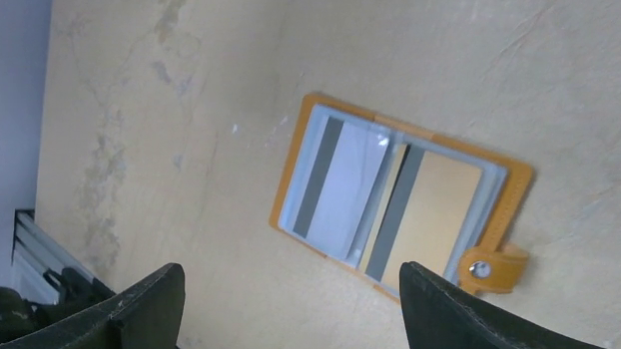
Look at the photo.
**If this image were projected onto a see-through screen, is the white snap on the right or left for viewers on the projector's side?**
Right

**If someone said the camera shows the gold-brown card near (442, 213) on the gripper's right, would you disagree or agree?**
Agree

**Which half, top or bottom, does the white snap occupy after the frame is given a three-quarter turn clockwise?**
Top

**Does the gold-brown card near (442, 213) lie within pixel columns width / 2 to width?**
Yes

